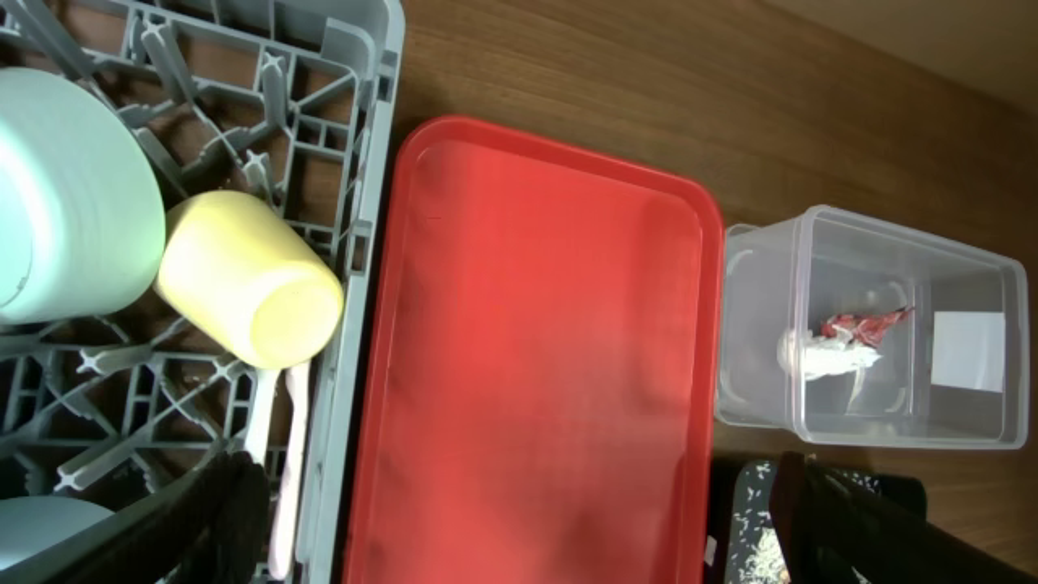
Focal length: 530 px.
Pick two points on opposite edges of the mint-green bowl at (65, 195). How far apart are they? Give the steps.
True size ≈ 10.1 cm
Edge pixels: (82, 90), (82, 315)
Apparent size = 315 - 90 = 225 px
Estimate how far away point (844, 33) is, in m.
0.584
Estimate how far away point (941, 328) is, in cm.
56.9
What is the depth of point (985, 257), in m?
0.500
